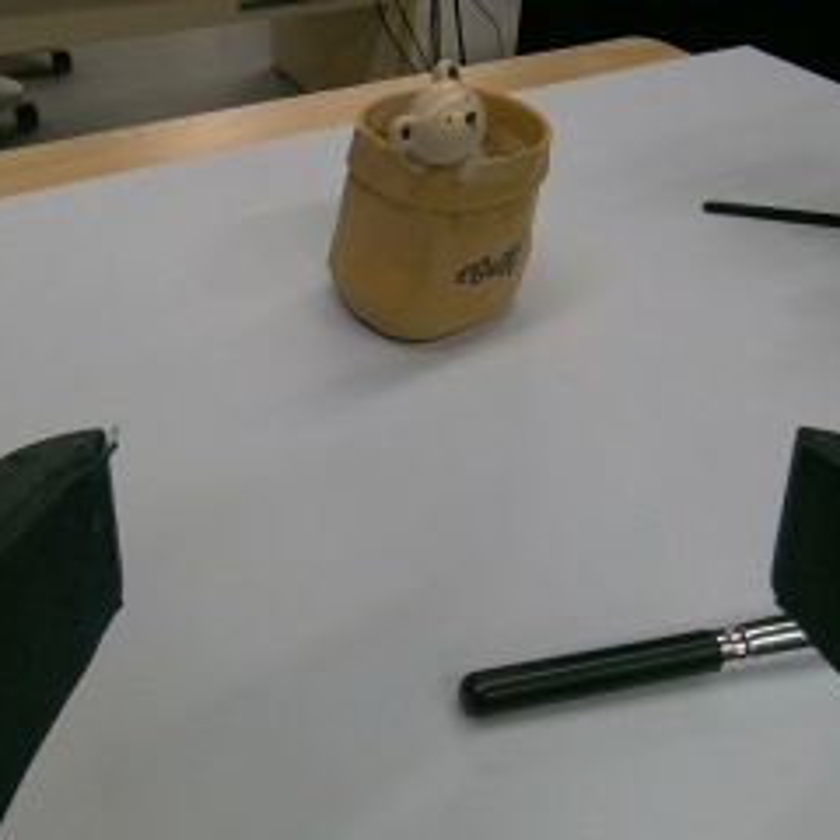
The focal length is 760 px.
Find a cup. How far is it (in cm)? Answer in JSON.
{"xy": [439, 211], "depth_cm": 27.2}
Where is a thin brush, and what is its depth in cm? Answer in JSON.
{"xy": [831, 218], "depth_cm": 41.3}
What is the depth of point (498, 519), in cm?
25.1
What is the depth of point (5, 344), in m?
0.297
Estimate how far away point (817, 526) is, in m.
0.087
